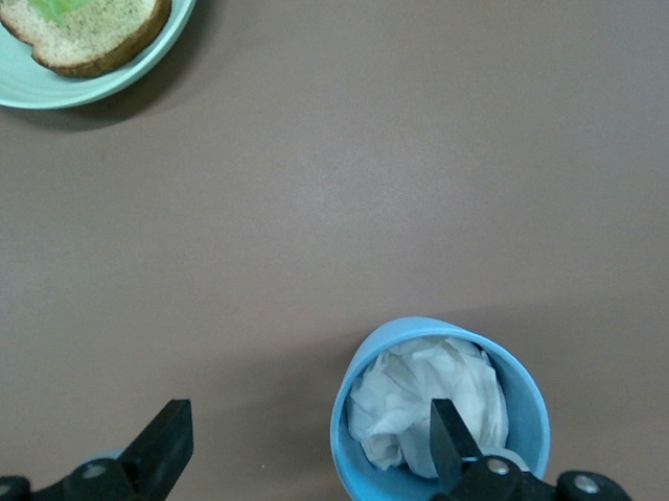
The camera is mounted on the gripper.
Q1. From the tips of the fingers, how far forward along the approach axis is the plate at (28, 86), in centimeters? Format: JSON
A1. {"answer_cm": 10.5}

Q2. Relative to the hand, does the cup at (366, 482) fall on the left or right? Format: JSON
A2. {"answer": "right"}

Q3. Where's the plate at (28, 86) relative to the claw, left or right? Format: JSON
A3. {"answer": "left"}

